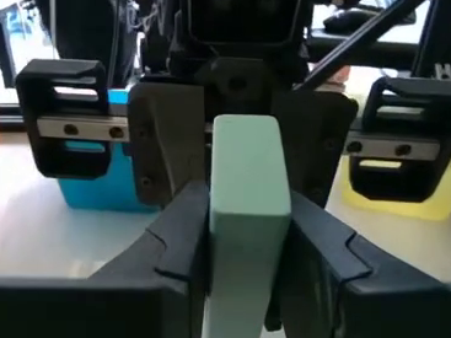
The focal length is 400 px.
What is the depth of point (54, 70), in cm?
16.7
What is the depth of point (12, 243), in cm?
38.3
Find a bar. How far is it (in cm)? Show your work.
Location: (248, 173)
Edge pixels: (209, 231), (285, 234)
Span in the image = √((285 - 209)² + (234 - 231)²) = 76 px
Actual span ≈ 1.5 cm
Depth = focal length · actual span / span in the image = 400 · 1.5 / 76 = 7.9 cm
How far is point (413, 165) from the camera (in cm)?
17.8
